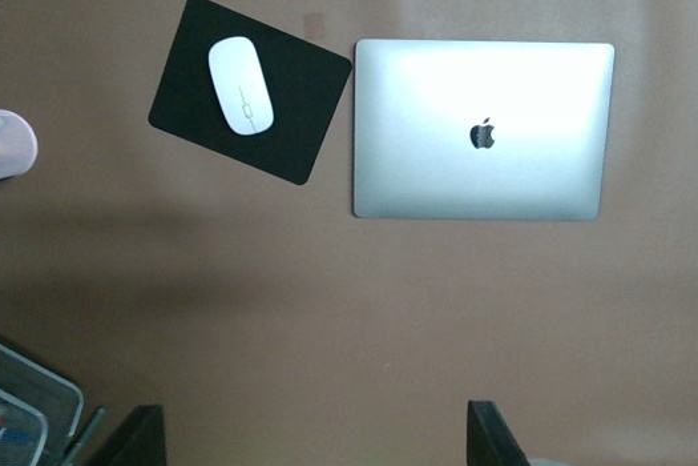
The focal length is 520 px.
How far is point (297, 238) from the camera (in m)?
0.65
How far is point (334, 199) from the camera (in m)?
0.64
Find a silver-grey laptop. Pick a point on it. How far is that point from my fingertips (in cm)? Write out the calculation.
Where the fingertips would meet: at (318, 413), depth ≈ 16.4 cm
Silver-grey laptop: at (475, 129), depth ≈ 61.5 cm
Ahead = object depth - fingertip depth = 61.5 - 16.4 = 45.1 cm
Right of the fingertips ≈ 15.9 cm
Down from the fingertips ≈ -16.8 cm
Total distance = √(ahead² + right² + down²) = √(45.1² + 15.9² + (-16.8)²) = 50.7 cm
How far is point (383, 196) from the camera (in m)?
0.63
